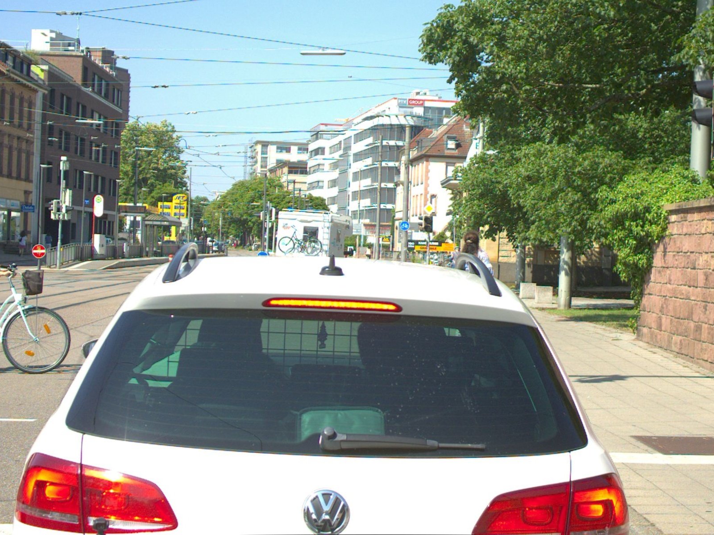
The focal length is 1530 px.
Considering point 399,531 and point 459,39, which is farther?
point 459,39

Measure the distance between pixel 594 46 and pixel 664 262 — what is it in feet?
19.5

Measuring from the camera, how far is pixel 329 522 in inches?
140

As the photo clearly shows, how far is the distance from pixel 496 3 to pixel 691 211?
7063 mm

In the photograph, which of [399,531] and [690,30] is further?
[690,30]

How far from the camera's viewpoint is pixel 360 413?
374cm

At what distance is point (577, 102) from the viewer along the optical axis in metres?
29.1

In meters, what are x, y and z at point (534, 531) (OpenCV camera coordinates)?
(0.41, 0.61, 3.56)

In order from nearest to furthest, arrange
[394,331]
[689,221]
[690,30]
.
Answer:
[394,331], [689,221], [690,30]

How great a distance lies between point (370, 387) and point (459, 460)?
0.27 m

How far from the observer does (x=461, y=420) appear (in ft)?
12.2

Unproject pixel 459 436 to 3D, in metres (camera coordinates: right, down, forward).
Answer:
(0.24, 0.40, 3.64)

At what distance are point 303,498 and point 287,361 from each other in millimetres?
403

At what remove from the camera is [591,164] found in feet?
128

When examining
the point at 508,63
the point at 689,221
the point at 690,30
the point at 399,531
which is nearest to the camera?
the point at 399,531

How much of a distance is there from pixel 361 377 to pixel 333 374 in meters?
0.09

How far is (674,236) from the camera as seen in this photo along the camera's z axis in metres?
21.5

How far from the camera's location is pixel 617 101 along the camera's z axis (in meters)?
28.6

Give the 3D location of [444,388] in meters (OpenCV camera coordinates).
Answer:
(0.21, 0.29, 3.74)

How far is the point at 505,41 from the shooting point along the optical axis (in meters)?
25.5

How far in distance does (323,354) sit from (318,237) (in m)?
59.4

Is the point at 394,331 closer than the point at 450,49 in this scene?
Yes

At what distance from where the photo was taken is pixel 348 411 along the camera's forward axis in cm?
370
